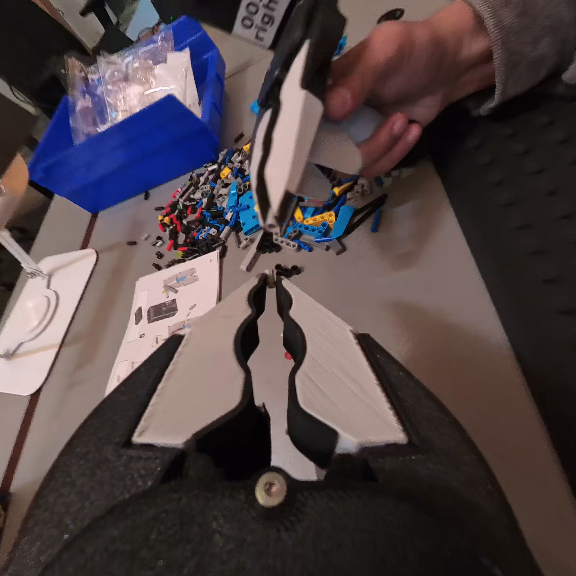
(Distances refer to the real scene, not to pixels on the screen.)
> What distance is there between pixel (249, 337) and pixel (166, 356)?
1.1 inches.
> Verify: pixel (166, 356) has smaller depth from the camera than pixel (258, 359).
Yes.
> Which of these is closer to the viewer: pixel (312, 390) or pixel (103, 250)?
Pixel (312, 390).
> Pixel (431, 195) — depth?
10.6 inches.
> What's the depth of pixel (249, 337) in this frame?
3.9 inches.
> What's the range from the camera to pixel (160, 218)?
15.8 inches.
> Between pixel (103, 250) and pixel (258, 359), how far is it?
13.4 inches.
